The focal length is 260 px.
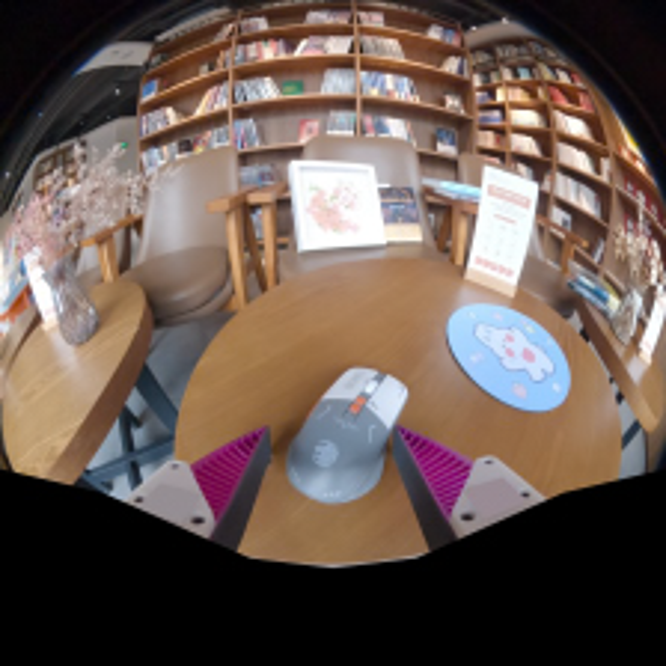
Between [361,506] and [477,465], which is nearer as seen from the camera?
[477,465]

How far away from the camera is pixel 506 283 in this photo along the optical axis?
38.9 cm

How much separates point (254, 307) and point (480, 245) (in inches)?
15.46

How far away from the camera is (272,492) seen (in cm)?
16.3

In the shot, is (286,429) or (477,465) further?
(286,429)

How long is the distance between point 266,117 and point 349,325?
78.98 inches

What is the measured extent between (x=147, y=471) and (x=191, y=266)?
68.1 cm

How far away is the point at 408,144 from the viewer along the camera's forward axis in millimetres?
793

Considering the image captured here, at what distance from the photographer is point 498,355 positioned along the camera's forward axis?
27.1 centimetres

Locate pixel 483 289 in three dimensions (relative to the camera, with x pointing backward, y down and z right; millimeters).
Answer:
(-399, -74, 263)

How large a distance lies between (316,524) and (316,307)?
0.867 feet

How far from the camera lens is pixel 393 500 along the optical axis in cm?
15.8

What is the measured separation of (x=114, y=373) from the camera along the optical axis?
0.237m

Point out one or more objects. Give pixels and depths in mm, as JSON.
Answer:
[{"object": "table", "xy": [283, 343], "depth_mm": 293}, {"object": "round mat", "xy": [509, 358], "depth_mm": 266}, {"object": "mouse", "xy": [343, 441], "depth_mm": 157}]

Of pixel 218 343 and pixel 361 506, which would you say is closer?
pixel 361 506

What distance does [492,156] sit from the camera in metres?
2.380

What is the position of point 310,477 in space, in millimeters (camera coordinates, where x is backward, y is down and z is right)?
(-154, 97, -15)

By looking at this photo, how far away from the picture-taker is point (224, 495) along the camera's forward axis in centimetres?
8.1
